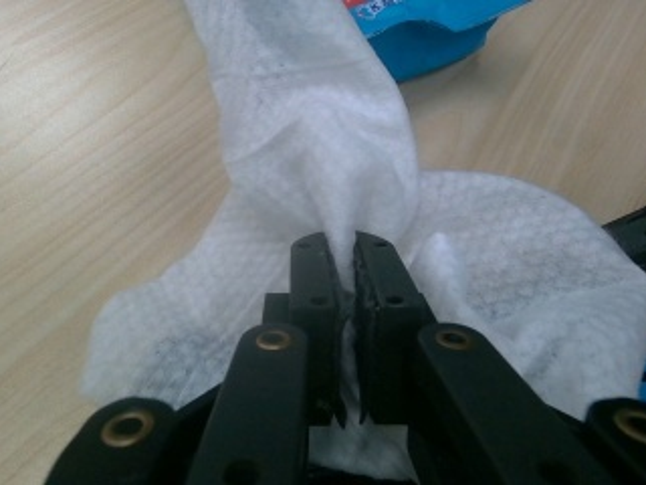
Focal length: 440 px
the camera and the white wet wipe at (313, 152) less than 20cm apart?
yes

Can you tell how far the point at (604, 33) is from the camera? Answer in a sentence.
The point at (604, 33) is at a depth of 24.2cm.

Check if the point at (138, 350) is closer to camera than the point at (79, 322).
yes

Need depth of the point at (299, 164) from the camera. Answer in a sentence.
The z-distance from the camera to the point at (299, 164) is 11.6cm.

